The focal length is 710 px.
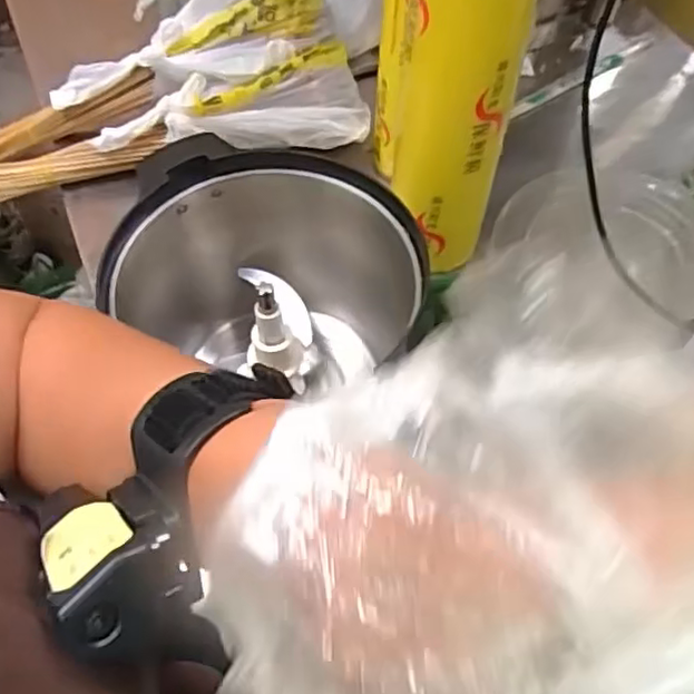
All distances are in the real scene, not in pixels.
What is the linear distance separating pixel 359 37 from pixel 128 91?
0.275m

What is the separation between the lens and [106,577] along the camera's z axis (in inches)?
7.65

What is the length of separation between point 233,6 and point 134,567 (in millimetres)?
672

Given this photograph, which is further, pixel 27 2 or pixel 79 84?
pixel 27 2

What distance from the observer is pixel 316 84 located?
0.720 meters

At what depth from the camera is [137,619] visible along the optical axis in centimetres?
20.1

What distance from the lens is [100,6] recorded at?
3.559ft

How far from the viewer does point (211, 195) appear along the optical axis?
1.831 feet

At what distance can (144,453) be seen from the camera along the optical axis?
23.4 centimetres

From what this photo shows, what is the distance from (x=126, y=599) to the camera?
198 millimetres

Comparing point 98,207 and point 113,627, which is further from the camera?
point 98,207

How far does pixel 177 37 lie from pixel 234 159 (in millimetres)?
288

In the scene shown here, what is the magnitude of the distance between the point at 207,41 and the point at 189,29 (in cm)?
2.3

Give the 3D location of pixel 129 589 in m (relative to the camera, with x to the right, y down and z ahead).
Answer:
(-0.063, 0.069, 0.199)

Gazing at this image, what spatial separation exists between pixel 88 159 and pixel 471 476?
0.720 m

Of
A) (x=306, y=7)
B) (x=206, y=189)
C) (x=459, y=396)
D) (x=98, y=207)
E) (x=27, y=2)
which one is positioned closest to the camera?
(x=459, y=396)

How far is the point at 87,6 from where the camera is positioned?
1.091 metres

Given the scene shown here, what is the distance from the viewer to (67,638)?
0.192m

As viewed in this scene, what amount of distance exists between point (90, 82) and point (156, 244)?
294 mm

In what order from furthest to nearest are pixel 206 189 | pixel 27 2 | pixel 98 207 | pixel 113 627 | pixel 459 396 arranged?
pixel 27 2
pixel 98 207
pixel 206 189
pixel 113 627
pixel 459 396

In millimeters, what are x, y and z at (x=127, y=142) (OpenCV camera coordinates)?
(-233, -215, 741)

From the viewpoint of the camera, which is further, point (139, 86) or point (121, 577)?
point (139, 86)

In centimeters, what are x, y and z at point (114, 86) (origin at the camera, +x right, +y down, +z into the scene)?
(-25.0, -27.7, 75.1)
